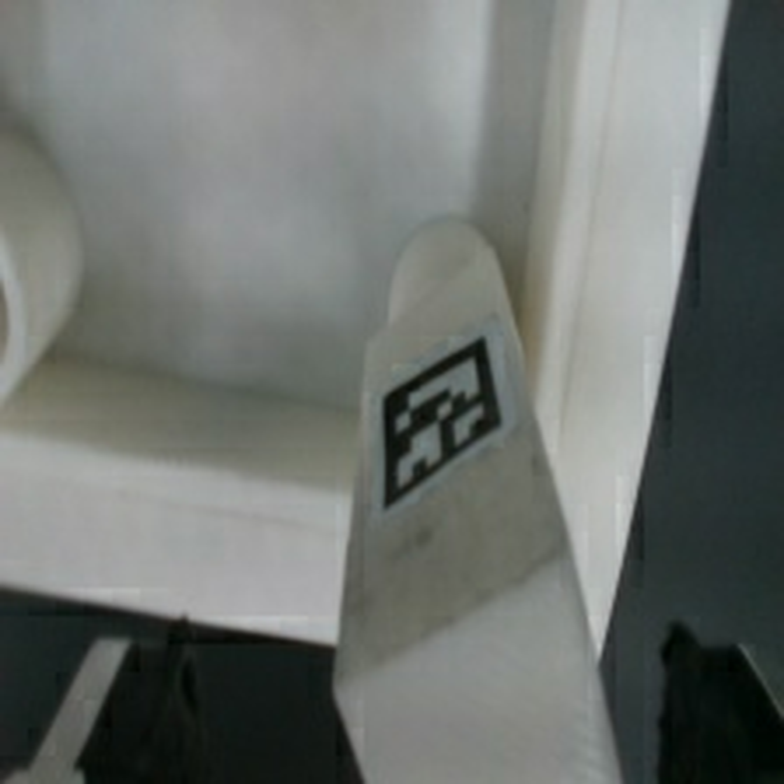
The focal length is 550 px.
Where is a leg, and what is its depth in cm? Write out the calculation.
Position in the image: (449, 526)
Edge pixels: (351, 534), (558, 497)
Size in the image = sqrt((558 - 351)^2 + (534 - 497)^2) = 210 px
Actual size ≈ 3.2 cm
Depth = focal length * actual size / size in the image = 550 * 3.2 / 210 = 8.4 cm
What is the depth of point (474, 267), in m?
0.124
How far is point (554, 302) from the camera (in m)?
0.125
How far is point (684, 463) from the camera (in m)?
0.166
